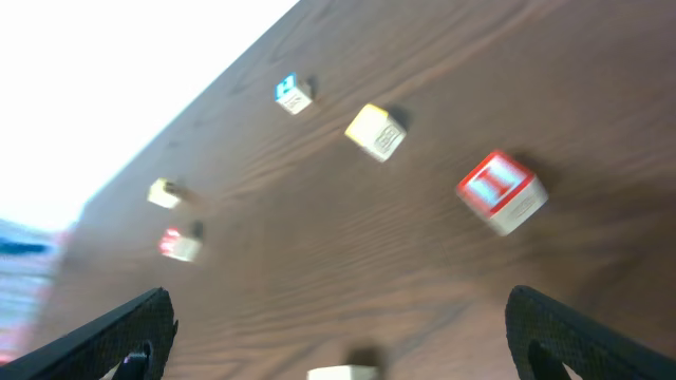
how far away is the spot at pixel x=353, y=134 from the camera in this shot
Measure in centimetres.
28.1
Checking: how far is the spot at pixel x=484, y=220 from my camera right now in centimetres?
21.3
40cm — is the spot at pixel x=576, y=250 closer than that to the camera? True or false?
True.
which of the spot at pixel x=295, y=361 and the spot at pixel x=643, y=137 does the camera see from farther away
spot at pixel x=295, y=361
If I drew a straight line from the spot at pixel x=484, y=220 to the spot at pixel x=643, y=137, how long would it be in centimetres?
8.9
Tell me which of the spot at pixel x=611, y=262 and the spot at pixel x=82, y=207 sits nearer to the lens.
spot at pixel x=611, y=262
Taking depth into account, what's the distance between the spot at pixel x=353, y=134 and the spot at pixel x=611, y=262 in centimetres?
18.4
